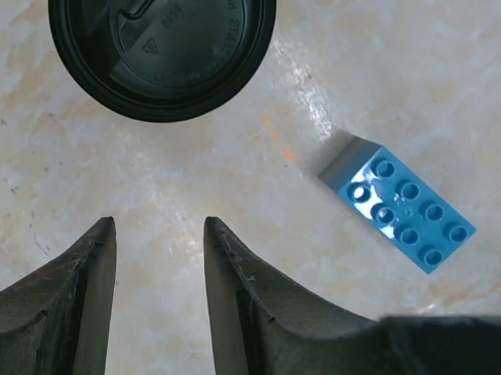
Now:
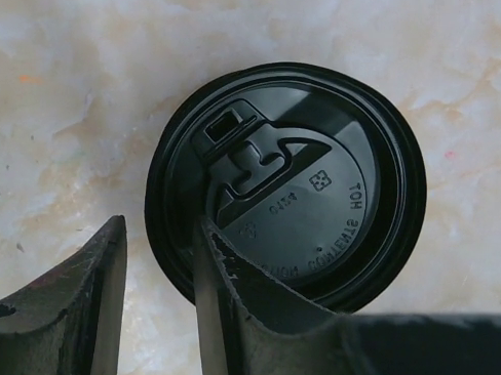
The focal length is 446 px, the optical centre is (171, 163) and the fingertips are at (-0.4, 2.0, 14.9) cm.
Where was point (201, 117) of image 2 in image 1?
out of view
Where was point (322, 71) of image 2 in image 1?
out of view
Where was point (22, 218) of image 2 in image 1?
[0, 98]
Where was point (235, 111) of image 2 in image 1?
out of view
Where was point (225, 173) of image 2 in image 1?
[118, 1]
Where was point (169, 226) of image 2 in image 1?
[83, 59]
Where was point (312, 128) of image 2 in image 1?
out of view
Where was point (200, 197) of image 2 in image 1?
[107, 30]
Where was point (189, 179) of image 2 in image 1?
[95, 17]
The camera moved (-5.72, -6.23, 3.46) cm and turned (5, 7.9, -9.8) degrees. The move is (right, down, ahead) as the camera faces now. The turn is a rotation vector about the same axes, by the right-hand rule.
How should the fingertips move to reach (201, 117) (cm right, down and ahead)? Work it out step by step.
Match in image 1: out of view, so can't triangulate
Depth: about 15.7 cm
Right of the camera = (x - centre x) * depth / focal length = (201 - 171) * 15.7 / 446 = 1.1 cm
Down from the camera = (y - centre y) * depth / focal length = (117 - 163) * 15.7 / 446 = -1.6 cm
Offset = (right, down, depth) - fingertips = (1.1, -1.6, 15.7) - (-0.4, 2.0, 14.9) = (1.5, -3.6, 0.8) cm
Between the fingers? no
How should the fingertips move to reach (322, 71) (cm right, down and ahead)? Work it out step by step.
Match in image 1: out of view, so can't triangulate
Depth: about 15.1 cm
Right of the camera = (x - centre x) * depth / focal length = (322 - 171) * 15.1 / 446 = 5.1 cm
Down from the camera = (y - centre y) * depth / focal length = (71 - 163) * 15.1 / 446 = -3.1 cm
Offset = (right, down, depth) - fingertips = (5.1, -3.1, 15.1) - (-0.4, 2.0, 14.9) = (5.5, -5.1, 0.2) cm
Between the fingers? no
